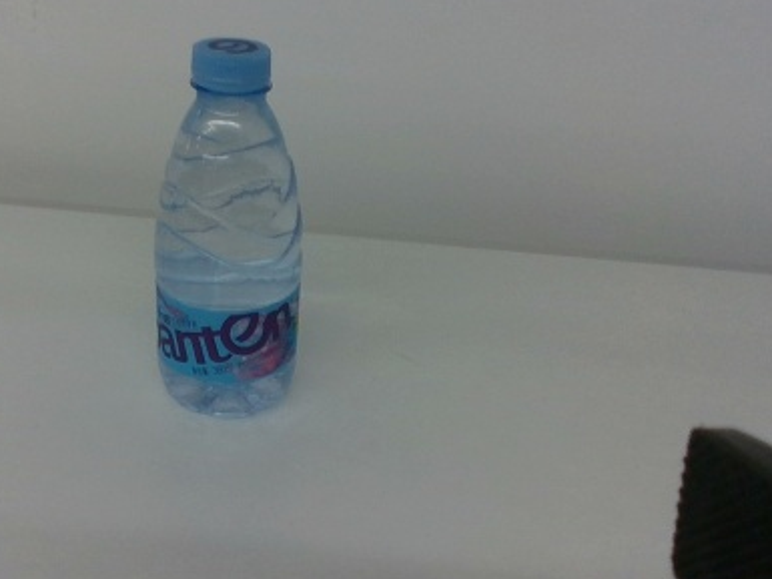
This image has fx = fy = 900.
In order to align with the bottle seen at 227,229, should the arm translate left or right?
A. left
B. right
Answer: A. left
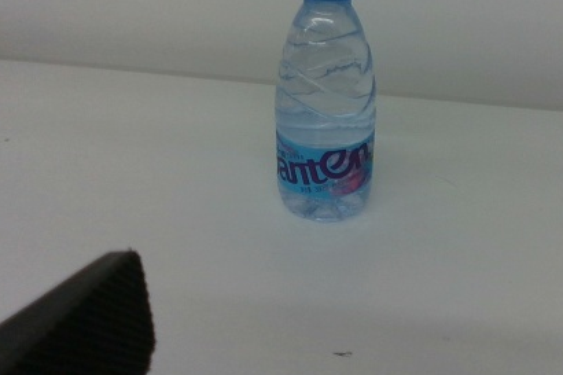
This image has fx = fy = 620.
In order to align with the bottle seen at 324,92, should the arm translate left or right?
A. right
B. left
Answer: B. left
